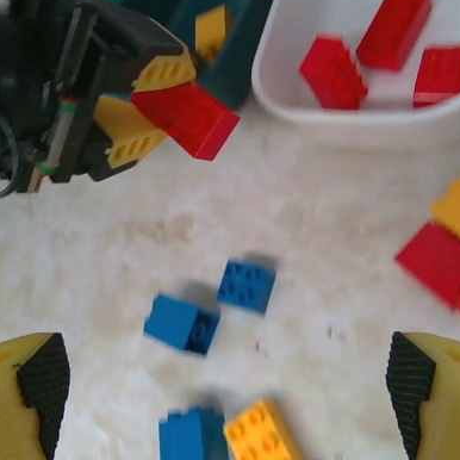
Q: After a horizontal mirror of the image, is the blue lego at pixel 176,322 found to the right or left of the red lego at pixel 386,45?
(a) left
(b) right
A: b
Q: Sweeping your gaze from the left side of the picture, which of the blue lego at pixel 176,322 or the red lego at pixel 386,45 would you notice earlier?
(a) the blue lego
(b) the red lego
A: a
